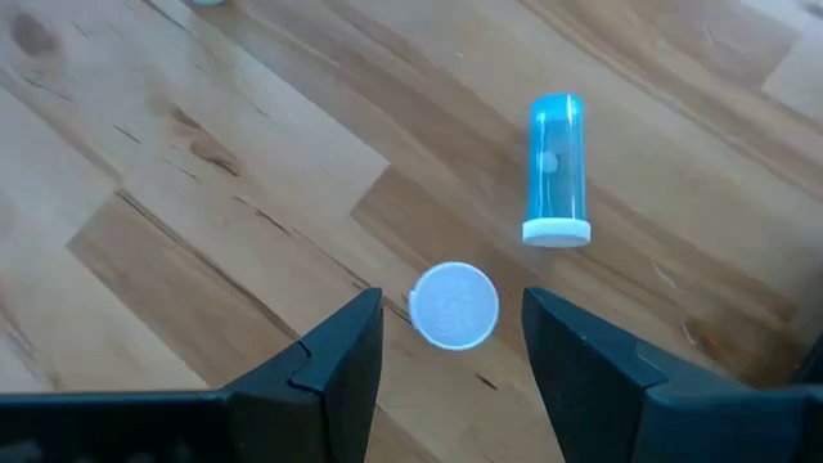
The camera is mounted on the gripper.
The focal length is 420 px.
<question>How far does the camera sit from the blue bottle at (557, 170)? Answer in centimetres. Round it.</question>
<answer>about 17 centimetres</answer>
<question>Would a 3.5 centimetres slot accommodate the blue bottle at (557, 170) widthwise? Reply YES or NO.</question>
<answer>YES</answer>
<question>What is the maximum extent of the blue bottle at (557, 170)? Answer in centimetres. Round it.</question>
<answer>about 7 centimetres</answer>
